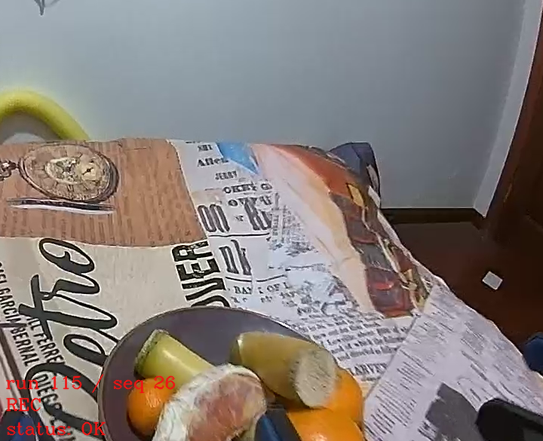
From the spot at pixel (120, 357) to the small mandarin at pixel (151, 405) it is 58 millimetres.
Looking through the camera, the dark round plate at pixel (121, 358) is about 305 millimetres away.
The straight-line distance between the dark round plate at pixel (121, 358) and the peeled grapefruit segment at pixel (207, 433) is 96 millimetres.
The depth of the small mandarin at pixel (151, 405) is 260 millimetres.
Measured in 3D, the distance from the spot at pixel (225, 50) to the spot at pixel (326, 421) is 1281 millimetres.
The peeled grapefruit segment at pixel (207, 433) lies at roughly 246 millimetres from the camera.
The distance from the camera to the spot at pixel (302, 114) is 1581 millimetres.
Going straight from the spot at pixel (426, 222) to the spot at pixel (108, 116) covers 1531 millimetres.
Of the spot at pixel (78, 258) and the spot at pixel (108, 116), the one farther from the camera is the spot at pixel (108, 116).
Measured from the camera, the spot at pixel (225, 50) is 1349 millimetres away.
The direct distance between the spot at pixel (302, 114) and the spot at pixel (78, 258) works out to 1249 millimetres.
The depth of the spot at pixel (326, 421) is 244 millimetres.
